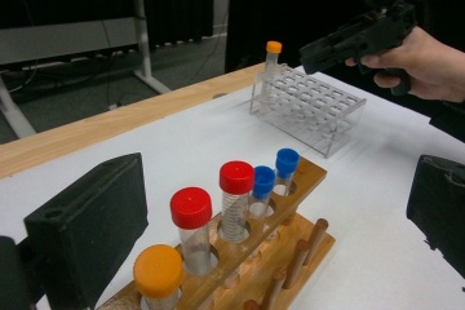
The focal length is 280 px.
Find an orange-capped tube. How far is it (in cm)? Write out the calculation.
Location: (158, 269)
Edge pixels: (133, 277), (181, 277)
Span in pixels = 181 - 133 = 48 px
Real span ≈ 2.1 cm
Distance = focal length · real span / span in pixels = 280 · 2.1 / 48 = 12.2 cm
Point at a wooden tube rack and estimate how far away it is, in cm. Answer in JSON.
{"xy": [233, 253], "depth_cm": 17.6}
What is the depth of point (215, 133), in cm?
42.2
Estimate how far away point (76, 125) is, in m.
0.429
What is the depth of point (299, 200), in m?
0.223
